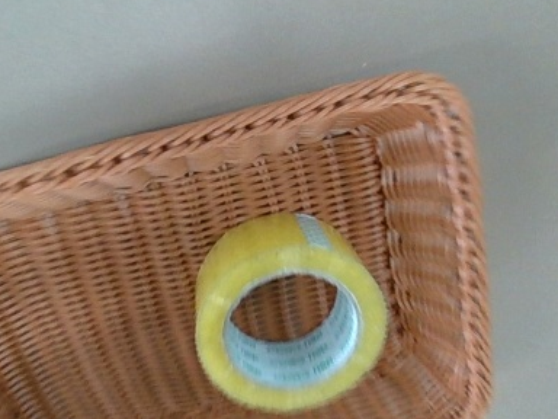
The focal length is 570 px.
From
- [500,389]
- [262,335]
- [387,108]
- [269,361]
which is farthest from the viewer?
[500,389]

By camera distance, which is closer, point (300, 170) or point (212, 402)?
point (300, 170)

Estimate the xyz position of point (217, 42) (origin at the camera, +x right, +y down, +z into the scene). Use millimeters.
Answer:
(-35, -93, 319)

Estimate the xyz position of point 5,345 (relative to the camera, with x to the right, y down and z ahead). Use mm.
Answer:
(-178, 88, 348)

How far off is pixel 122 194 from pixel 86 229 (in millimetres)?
31

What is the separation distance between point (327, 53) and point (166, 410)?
0.264 metres

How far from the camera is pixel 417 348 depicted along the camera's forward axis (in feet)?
1.304

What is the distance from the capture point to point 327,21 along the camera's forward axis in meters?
0.327

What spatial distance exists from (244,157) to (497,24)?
169 mm

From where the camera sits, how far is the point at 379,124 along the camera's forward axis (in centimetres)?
33.6

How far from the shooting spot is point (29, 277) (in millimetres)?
337

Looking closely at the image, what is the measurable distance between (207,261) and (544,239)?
0.235 metres

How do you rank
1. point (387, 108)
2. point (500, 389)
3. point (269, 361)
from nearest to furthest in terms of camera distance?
point (387, 108) < point (269, 361) < point (500, 389)

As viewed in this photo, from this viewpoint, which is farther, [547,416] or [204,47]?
[547,416]

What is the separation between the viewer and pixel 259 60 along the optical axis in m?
0.327

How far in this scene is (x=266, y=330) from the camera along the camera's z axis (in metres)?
0.384

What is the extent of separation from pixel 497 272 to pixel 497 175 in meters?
0.072

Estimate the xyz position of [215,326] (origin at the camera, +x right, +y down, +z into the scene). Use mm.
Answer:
(-35, 65, 310)

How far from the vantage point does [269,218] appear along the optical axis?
0.349 meters

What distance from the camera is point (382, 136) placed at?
13.66 inches

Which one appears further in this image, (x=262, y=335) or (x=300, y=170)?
(x=262, y=335)

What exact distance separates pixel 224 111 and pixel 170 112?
0.103 feet

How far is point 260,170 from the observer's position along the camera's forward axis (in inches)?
13.58
